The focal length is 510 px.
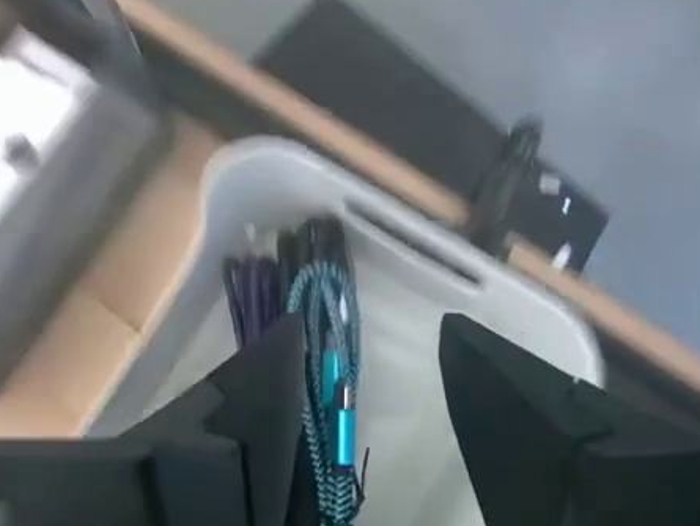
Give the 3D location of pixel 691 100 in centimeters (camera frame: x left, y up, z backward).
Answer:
(-56.6, 27.0, -88.3)

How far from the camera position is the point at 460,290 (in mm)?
190

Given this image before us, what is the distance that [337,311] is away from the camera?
0.191 meters

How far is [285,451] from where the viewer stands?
9.1 centimetres

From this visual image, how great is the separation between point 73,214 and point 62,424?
3.77 inches

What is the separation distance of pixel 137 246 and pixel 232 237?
0.249 feet

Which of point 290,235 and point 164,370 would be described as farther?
point 164,370

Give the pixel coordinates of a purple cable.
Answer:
(244, 284)

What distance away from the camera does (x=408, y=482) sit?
0.220 m

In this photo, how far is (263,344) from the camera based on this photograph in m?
0.087

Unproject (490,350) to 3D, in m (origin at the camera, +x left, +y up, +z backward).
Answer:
(-0.023, -0.015, -0.087)

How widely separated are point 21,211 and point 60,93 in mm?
59

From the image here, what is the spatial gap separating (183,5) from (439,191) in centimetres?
16.5

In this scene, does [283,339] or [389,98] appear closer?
[283,339]

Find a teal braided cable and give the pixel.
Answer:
(332,394)

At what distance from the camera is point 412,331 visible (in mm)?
231

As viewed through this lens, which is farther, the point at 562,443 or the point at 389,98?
the point at 389,98

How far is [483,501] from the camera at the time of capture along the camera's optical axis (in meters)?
0.086

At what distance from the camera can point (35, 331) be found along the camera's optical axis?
8.93 inches
